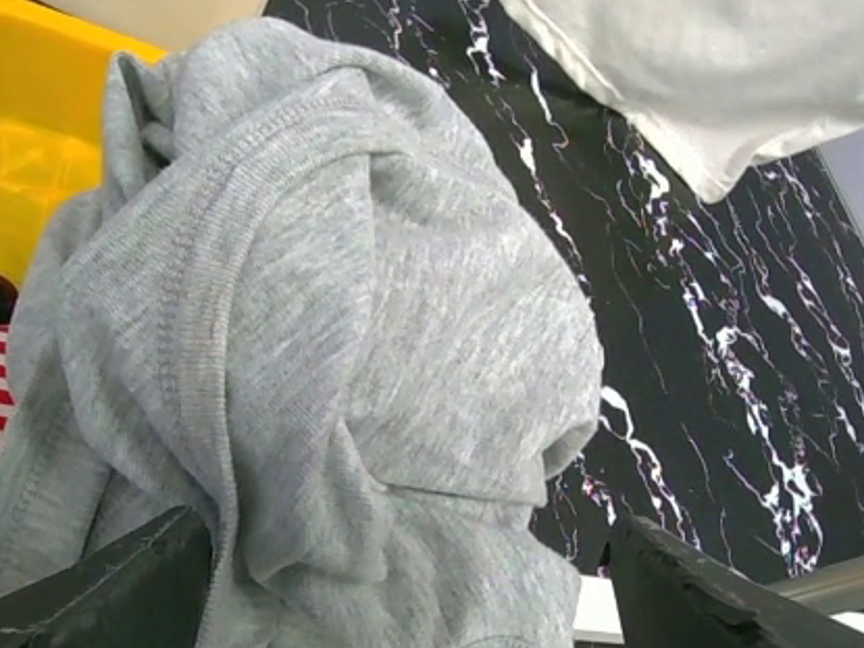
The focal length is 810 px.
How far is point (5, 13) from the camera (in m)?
0.331
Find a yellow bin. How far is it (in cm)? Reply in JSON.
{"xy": [11, 126], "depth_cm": 37.7}
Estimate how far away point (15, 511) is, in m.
0.172
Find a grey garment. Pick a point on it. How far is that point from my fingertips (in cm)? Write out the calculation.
Where the fingertips would meet: at (413, 530), depth ≈ 14.9 cm
Grey garment: at (302, 328), depth ≈ 15.0 cm
Forward = object depth - fingertip depth = 15.0 - 14.9 = 0.1 cm
Right of the fingertips ≈ -2.0 cm
Down from the fingertips ≈ -3.7 cm
Total distance = √(forward² + right² + down²) = √(0.1² + (-2.0)² + (-3.7)²) = 4.2 cm
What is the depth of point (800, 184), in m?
0.741
